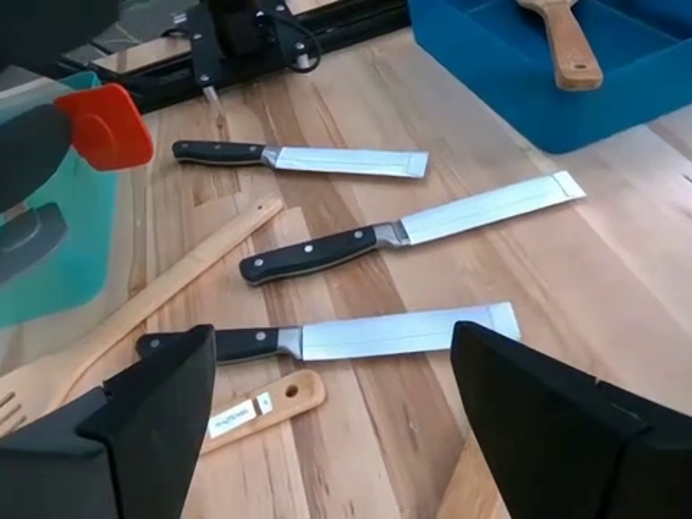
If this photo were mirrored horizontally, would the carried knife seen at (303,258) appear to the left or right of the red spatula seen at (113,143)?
left

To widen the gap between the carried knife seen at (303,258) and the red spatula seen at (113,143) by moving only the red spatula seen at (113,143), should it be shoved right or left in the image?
left

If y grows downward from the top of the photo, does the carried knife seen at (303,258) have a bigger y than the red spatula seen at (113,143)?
yes

